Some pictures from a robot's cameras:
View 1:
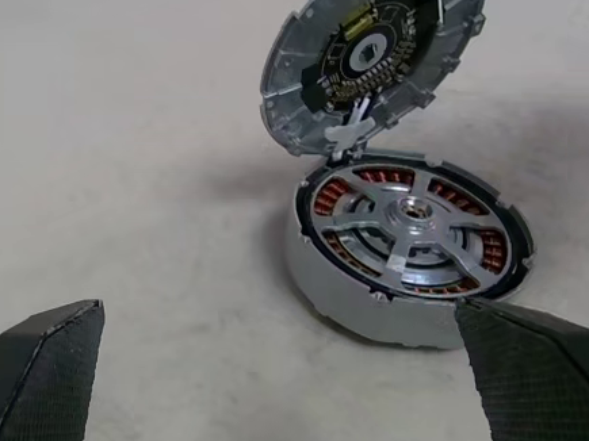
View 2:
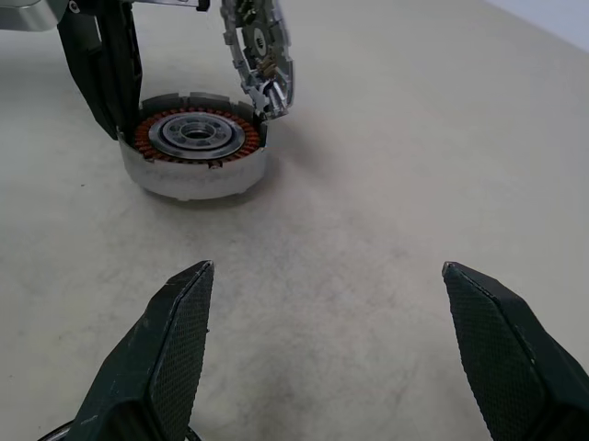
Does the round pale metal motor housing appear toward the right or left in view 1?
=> Right.
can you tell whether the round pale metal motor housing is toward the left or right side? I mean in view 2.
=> Left.
